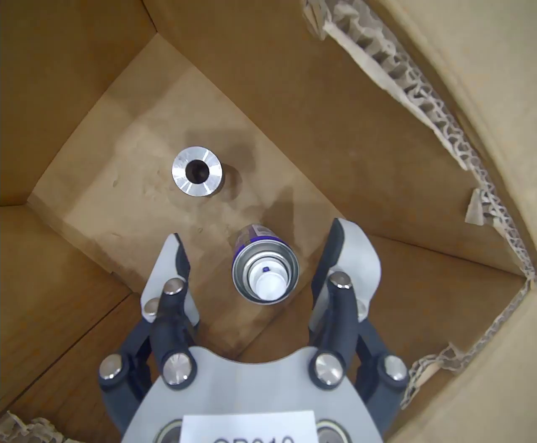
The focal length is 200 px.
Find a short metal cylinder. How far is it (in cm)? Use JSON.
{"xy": [196, 170], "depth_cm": 16.7}
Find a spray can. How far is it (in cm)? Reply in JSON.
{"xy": [265, 269], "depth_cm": 11.5}
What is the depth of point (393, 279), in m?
0.147
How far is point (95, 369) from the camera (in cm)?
12.9
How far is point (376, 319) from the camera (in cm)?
13.6
